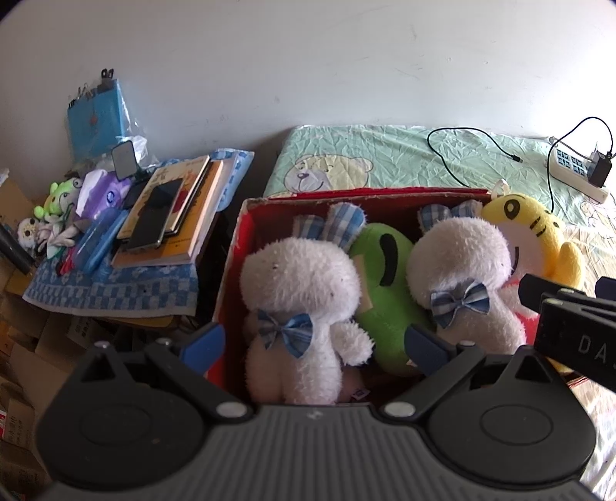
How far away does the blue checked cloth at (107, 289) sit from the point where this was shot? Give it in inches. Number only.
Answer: 15.2
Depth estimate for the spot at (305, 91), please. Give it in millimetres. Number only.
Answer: 529
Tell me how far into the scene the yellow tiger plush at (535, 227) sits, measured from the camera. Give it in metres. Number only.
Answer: 0.172
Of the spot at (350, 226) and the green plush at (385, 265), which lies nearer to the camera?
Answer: green plush at (385, 265)
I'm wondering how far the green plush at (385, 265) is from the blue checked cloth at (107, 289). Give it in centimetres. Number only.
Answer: 44.6
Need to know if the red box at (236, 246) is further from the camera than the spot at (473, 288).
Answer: Yes
